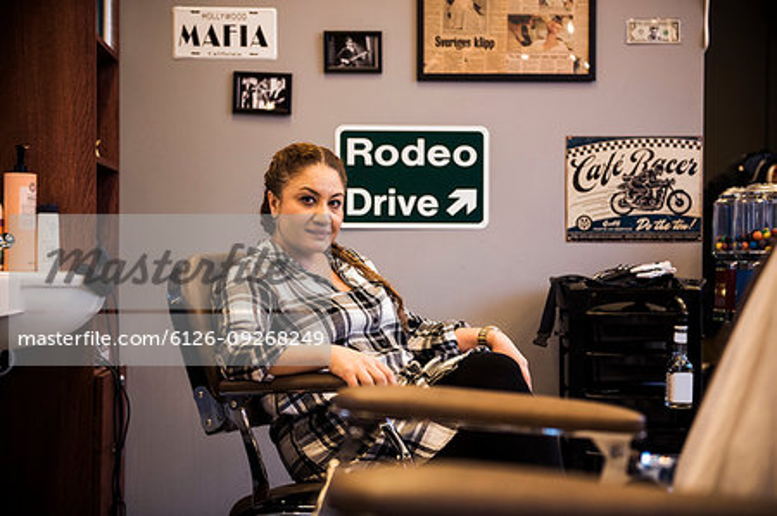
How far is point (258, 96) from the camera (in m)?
3.42
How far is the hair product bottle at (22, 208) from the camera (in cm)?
249.0
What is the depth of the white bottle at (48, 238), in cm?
255.1
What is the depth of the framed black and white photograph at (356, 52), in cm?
342.6
